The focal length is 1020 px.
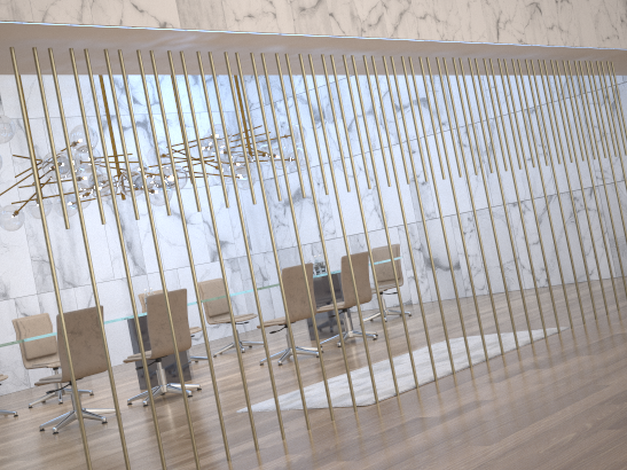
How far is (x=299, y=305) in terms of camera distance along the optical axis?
35.5 feet

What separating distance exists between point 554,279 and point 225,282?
30.2 feet

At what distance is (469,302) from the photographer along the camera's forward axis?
14384 millimetres

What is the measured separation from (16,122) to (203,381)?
18.8 ft

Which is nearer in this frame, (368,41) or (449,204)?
(368,41)

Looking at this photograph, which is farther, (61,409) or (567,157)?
(567,157)

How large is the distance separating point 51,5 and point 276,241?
12744 millimetres

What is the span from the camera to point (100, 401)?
1037 cm

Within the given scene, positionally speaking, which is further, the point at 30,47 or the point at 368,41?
the point at 368,41

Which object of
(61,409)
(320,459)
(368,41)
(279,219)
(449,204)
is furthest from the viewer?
(279,219)

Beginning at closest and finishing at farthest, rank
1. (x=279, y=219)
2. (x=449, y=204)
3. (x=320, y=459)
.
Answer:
(x=320, y=459) → (x=449, y=204) → (x=279, y=219)

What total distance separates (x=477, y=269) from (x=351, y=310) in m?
2.55

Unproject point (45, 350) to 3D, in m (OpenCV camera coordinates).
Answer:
(-3.06, 1.31, 11.45)

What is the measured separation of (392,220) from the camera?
1612cm

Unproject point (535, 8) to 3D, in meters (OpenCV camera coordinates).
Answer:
(1.94, -1.98, 9.03)

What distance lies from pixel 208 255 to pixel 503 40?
890 cm

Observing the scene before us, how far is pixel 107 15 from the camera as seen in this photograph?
539 cm

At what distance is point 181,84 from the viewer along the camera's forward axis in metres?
16.7

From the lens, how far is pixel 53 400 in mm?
11404

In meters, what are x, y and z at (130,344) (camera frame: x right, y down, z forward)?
(-2.75, 1.64, 15.09)

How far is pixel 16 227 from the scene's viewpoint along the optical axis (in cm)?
1054

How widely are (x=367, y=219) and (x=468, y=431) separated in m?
11.0

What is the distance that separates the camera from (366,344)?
23.0 ft
